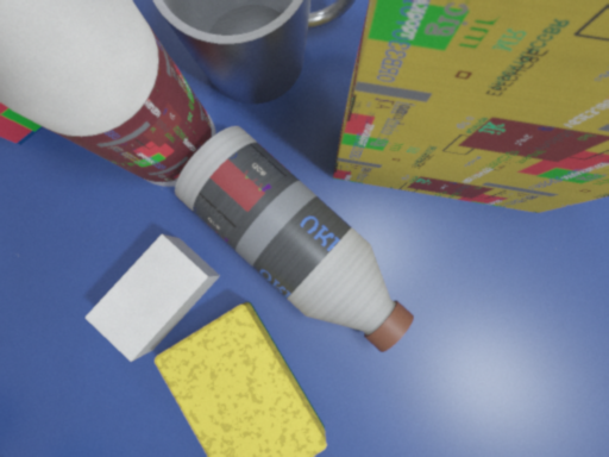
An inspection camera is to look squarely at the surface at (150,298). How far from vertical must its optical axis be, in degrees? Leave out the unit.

0

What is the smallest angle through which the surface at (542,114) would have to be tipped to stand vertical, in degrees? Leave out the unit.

0

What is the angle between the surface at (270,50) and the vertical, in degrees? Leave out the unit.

3

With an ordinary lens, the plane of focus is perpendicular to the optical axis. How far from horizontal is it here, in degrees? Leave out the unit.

5

